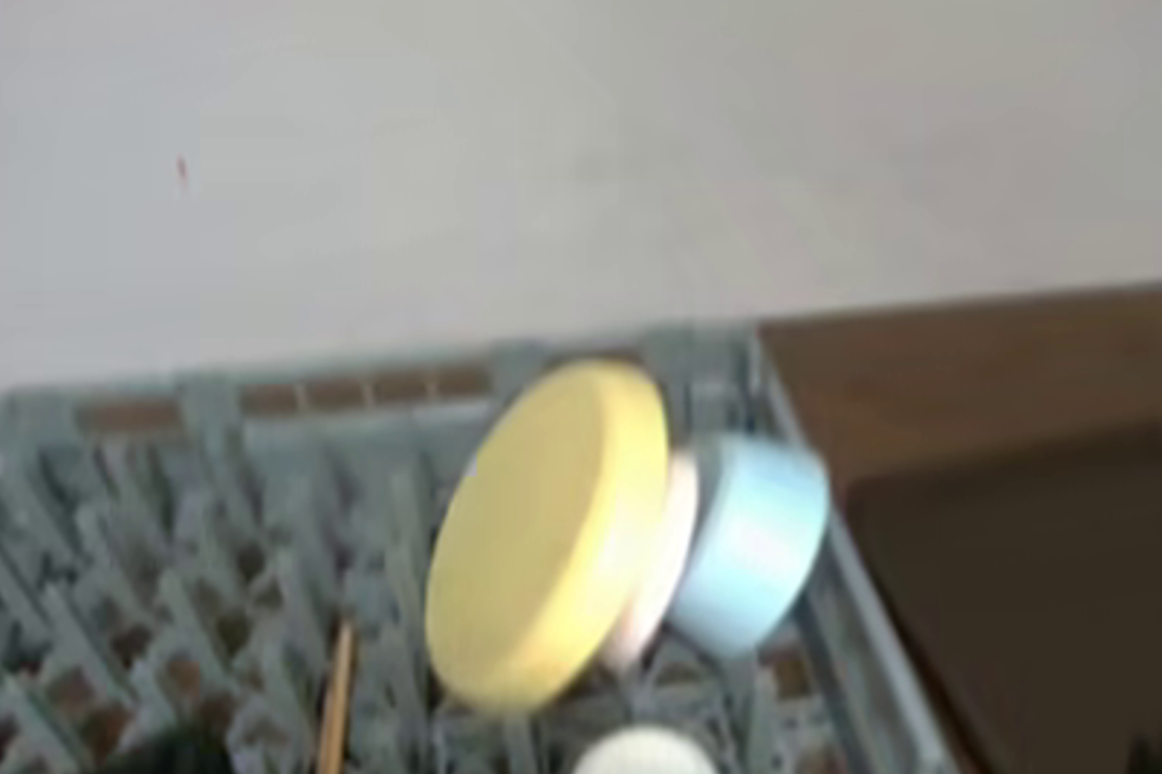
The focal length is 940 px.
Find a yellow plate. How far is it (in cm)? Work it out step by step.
Position in the image: (556, 509)
Endpoints: (466, 699), (631, 369)
Apparent size = sqrt((631 - 466)**2 + (699 - 369)**2) = 369 px
True size ~ 16.8 cm
Distance = focal length * true size / apparent size = 940 * 16.8 / 369 = 42.8 cm
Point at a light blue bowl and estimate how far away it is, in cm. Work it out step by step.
Position in the image: (761, 475)
Endpoints: (732, 656), (770, 440)
Apparent size = sqrt((770 - 732)**2 + (656 - 440)**2) = 219 px
True size ~ 10.6 cm
Distance = focal length * true size / apparent size = 940 * 10.6 / 219 = 45.5 cm
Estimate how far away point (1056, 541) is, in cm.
58.4
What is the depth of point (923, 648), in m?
0.522
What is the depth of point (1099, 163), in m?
0.762
